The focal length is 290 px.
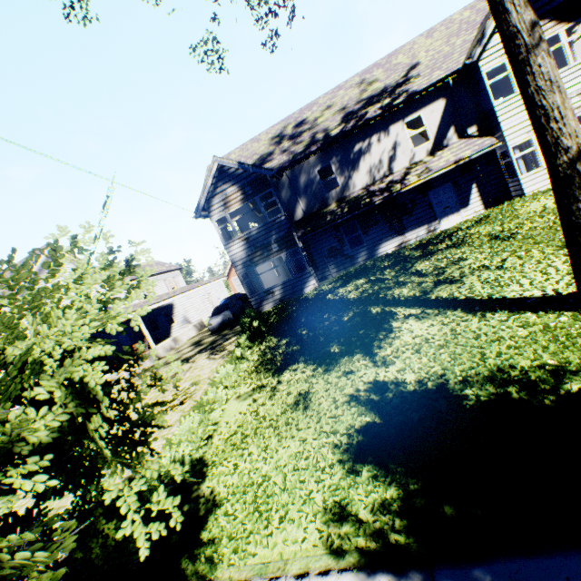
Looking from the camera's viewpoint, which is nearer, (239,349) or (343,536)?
(343,536)

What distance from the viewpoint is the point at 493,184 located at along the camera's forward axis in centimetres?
1485

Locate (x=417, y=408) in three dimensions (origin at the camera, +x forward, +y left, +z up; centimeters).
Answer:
(529, -231, -216)

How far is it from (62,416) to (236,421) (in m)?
6.41

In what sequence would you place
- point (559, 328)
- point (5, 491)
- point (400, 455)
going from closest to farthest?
point (5, 491) → point (400, 455) → point (559, 328)

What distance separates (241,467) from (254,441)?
2.00 ft

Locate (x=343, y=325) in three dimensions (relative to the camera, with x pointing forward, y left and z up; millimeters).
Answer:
(9633, -1761, -1159)

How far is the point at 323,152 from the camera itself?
16.2 m

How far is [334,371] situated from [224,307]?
1544cm

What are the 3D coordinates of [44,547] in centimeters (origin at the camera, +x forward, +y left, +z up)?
(179, 152, -159)

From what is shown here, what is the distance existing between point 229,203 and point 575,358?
15791mm

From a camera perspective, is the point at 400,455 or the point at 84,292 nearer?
the point at 84,292

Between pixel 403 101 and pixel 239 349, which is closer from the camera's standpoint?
pixel 239 349

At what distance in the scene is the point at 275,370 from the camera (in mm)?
8992

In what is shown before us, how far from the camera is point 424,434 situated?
474 centimetres

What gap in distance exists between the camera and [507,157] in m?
14.3

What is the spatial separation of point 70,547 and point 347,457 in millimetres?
4475

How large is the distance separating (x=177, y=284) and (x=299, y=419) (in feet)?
111

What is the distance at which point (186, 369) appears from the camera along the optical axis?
13969 mm

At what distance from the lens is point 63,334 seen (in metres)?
2.07

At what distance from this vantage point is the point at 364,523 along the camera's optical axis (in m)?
3.90

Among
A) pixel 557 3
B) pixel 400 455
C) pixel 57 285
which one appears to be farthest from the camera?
pixel 557 3

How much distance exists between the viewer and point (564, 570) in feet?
8.70
